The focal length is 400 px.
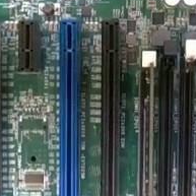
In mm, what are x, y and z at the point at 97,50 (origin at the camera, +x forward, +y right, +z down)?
(205, 0, -24)

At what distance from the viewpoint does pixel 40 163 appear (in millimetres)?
209

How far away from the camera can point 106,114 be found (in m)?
0.203

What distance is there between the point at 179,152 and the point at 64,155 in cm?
5.8

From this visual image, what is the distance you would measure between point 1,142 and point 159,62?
9.1cm

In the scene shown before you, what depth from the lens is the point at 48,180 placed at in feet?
0.686

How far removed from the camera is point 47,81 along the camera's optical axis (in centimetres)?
20.8

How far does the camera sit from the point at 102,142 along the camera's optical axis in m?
0.204

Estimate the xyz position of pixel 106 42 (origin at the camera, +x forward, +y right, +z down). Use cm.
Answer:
(20.1, 0.4, -2.8)

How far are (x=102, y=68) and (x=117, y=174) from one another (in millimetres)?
54

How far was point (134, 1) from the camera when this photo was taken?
204 mm

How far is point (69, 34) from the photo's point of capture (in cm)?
20.0

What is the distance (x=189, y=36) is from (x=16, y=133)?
101 mm

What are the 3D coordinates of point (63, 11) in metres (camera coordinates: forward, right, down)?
(0.206, -0.017, -0.044)

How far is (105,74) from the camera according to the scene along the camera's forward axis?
7.97 inches

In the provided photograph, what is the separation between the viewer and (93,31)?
205 mm
